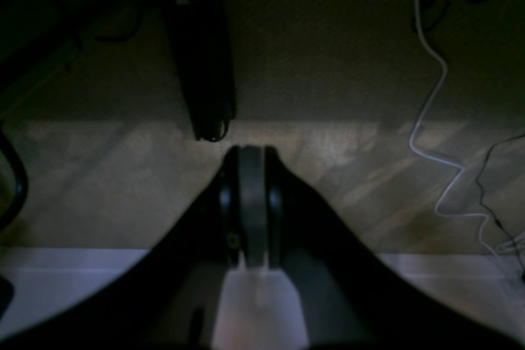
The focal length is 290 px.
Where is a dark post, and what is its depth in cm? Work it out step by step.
Pixel: (206, 68)
Endpoints: (178, 74), (231, 62)
Size in pixels = √((231 - 178)² + (74 - 62)²) = 54 px
Physical size ≈ 10.9 cm
Depth = focal length · physical size / size in pixels = 290 · 10.9 / 54 = 58.5 cm
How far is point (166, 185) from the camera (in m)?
0.880
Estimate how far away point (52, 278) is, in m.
1.089
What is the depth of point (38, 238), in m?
1.052
